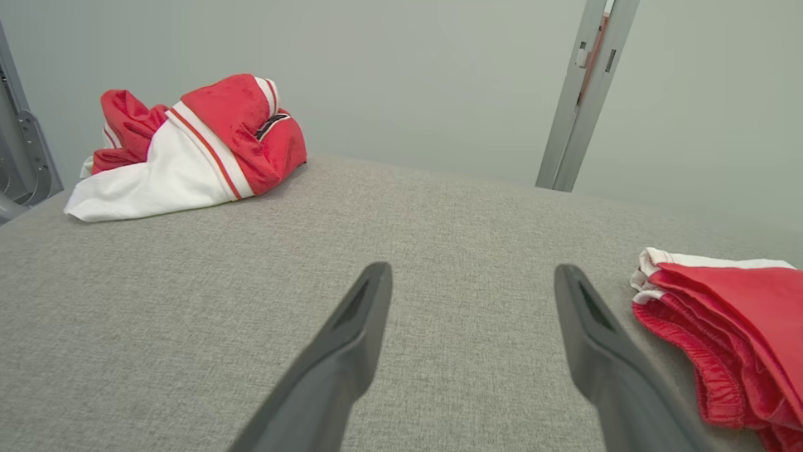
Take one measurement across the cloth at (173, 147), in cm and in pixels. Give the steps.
Actual size ≈ 17.6 cm
Edges: (91, 158), (301, 132)
Size in the image = √((301 - 91)² + (158 - 132)²) = 212 px
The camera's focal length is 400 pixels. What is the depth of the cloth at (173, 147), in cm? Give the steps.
Distance = focal length · actual size / size in the image = 400 · 17.6 / 212 = 33.2 cm
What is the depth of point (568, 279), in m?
0.10
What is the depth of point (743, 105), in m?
0.69
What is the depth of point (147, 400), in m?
0.18
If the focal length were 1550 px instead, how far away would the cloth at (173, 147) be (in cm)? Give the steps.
Distance = focal length · actual size / size in the image = 1550 · 17.6 / 212 = 128.7 cm
